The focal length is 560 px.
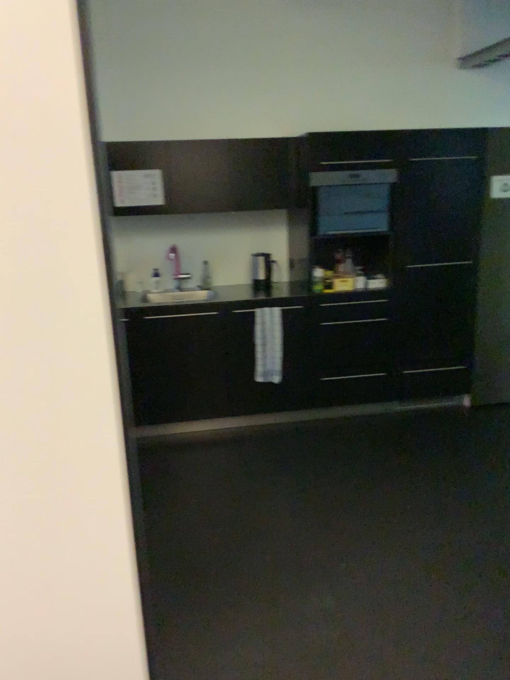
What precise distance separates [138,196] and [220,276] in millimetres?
876

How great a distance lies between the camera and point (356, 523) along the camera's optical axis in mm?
2666

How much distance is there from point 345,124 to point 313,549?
2886 millimetres

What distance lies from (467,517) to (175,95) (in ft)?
10.2

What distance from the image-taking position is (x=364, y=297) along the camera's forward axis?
371cm

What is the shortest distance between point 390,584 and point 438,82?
3406 mm

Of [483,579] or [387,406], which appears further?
[387,406]

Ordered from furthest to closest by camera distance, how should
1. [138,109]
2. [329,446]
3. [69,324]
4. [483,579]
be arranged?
1. [138,109]
2. [329,446]
3. [483,579]
4. [69,324]

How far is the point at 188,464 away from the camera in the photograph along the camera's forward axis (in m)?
3.30

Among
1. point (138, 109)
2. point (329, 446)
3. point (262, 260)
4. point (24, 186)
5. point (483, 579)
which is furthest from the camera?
point (262, 260)

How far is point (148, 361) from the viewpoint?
140 inches

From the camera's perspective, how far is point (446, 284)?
148 inches

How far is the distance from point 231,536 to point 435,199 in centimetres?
242

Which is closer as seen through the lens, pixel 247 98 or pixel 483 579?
pixel 483 579

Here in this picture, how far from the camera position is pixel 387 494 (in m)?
2.91

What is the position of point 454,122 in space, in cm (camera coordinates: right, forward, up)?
(146, 409, 153)

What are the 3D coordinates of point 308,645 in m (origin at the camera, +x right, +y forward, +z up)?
(0.19, 1.96, -1.09)

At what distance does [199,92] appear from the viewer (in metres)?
3.79

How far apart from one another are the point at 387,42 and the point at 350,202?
1.29 meters

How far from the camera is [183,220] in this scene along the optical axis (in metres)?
3.92

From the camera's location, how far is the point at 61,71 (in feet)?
2.11

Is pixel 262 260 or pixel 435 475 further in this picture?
pixel 262 260

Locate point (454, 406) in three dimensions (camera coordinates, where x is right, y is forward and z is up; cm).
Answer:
(140, 394, -52)
